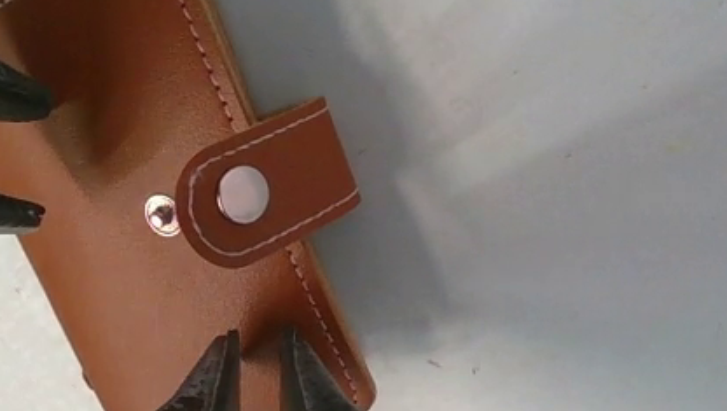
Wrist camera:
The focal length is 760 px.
Estimate the camera's range to the surface at 221,215. Use centimeters. Answer in a sentence.
From where the picture was taken, the surface at 221,215 is about 12.1 centimeters away.

Camera-to-surface at 553,11 range in centimeters? Answer in a sentence.
The camera's distance to the surface at 553,11 comes out to 13.0 centimeters.

Find out if the surface at 633,259 is farther than 18 centimeters from the camera
no

The surface at 173,44 — depth in centimeters? Answer in a sentence.
The camera's distance to the surface at 173,44 comes out to 13.1 centimeters.

Checking: how far is the surface at 413,67 from my camera right now in centimeters? Answer in a sentence.
The z-distance from the camera to the surface at 413,67 is 14.1 centimeters.

Quick sanity check: the surface at 210,39 more than 17 centimeters out from the camera?
no

I'm wondering how far the surface at 633,259 is from the surface at 210,39. Use centimeters. Answer in a sentence.
Taking depth into account, the surface at 210,39 and the surface at 633,259 are 8.3 centimeters apart.

